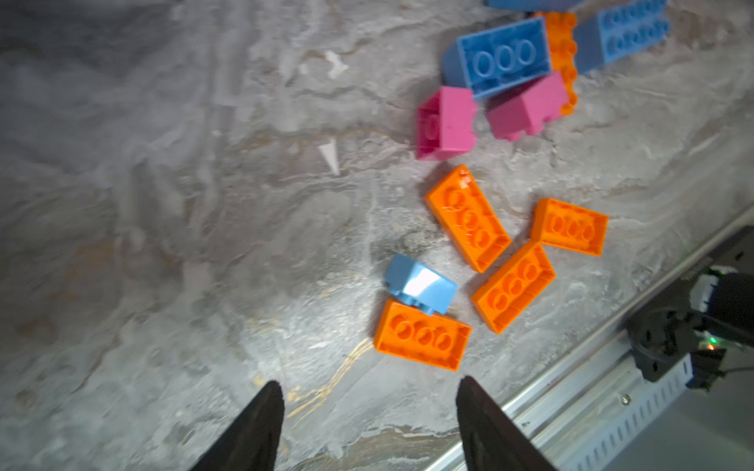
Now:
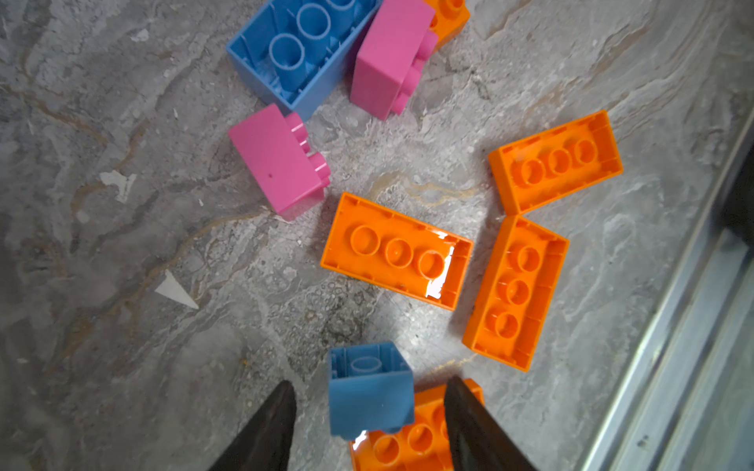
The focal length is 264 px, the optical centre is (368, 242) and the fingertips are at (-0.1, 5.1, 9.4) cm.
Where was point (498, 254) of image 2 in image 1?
[515, 259]
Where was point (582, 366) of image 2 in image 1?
[519, 358]
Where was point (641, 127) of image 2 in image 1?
[617, 241]
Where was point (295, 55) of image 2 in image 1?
[484, 68]
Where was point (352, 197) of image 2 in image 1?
[465, 170]
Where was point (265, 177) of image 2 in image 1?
[446, 126]
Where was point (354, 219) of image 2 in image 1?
[457, 184]
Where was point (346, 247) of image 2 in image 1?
[443, 198]
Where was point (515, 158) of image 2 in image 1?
[553, 210]
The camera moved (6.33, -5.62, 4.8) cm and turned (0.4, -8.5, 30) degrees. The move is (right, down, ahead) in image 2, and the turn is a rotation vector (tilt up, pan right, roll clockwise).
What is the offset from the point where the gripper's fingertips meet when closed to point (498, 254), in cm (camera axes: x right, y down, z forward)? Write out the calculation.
Same point in image 1: (515, 259)
Lens distortion: small
With the camera's turn undone = (515, 259) rotated by (-0.4, 8.5, -30) degrees = (557, 168)
Parallax in y = 168 - 254 = -86 px
Pixels from centre = 168 - 242 = -74 px
Depth = (focal length * move down - pixels from centre * move ahead) / parallax = (264 * (-5.62) - (-74) * 4.8) / (-86) = (-1483.68 - (-355.2)) / (-86) = -1128.48 / (-86) = 13.1 cm
Right of the camera = (x - centre x) * depth / focal length = (498 - 368) * 13.1 / 264 = 6.5 cm
Down from the camera = (y - centre y) * depth / focal length = (254 - 242) * 13.1 / 264 = 0.6 cm
Offset = (right, down, depth) - fingertips = (6.5, 0.6, 13.1) - (-0.1, 5.1, 9.4) = (6.6, -4.5, 3.7) cm
Between the fingers? no
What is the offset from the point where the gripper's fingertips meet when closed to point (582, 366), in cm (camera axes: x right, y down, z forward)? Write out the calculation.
Same point in image 1: (519, 358)
Lens distortion: small
With the camera's turn undone = (519, 358) rotated by (-0.4, 8.5, -30) degrees = (620, 261)
Parallax in y = 261 - 366 = -105 px
Pixels from centre = 261 - 242 = 19 px
Depth = (focal length * move down - pixels from centre * move ahead) / parallax = (264 * (-5.62) - 19 * 4.8) / (-105) = (-1483.68 - 91.2) / (-105) = -1574.88 / (-105) = 15.0 cm
Right of the camera ≈ 12.2 cm
Down from the camera ≈ 6.5 cm
Offset = (right, down, depth) - fingertips = (12.2, 6.5, 15.0) - (-0.1, 5.1, 9.4) = (12.3, 1.4, 5.6) cm
Between the fingers? no
